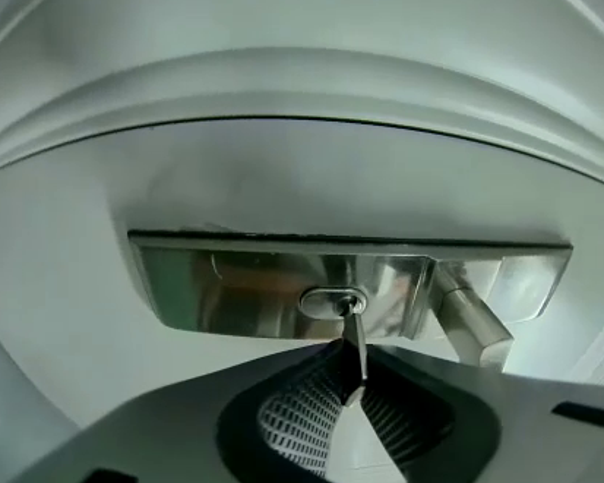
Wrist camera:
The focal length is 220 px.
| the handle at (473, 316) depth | 9.4 cm. |
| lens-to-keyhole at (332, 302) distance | 12.4 cm. |
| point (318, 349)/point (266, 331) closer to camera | Point (318, 349). |
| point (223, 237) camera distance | 11.8 cm. |
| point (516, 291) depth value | 10.9 cm. |
